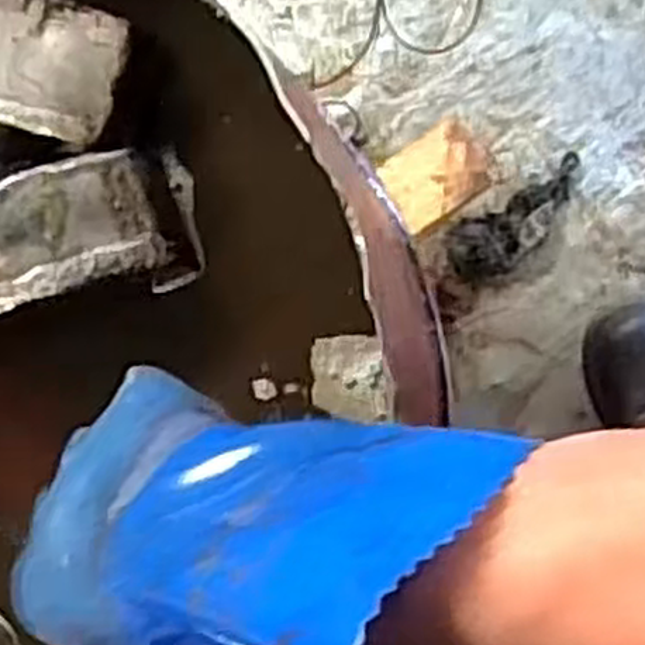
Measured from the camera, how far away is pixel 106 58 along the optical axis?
0.503 meters

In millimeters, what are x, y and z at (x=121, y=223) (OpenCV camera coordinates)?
(-91, -45, 492)

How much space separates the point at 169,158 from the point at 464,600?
0.322 metres

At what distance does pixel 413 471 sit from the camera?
281mm

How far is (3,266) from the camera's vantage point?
1.614 feet

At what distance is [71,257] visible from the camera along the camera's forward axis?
1.603ft

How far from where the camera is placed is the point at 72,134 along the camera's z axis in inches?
19.86

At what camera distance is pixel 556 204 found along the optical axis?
0.793m

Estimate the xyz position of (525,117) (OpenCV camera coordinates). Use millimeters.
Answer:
(153, -155, 817)

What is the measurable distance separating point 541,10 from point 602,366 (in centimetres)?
27.9

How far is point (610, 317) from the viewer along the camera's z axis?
0.767 m

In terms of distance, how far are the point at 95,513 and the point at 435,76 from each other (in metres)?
0.578

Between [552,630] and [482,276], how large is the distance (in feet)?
1.818

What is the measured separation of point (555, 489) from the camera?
10.63 inches

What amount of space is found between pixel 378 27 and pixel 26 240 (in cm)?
44.0

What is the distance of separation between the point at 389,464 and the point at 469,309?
0.532 meters

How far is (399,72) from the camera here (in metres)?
0.837

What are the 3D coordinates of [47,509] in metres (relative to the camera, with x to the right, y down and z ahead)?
(-0.088, 0.060, 0.346)
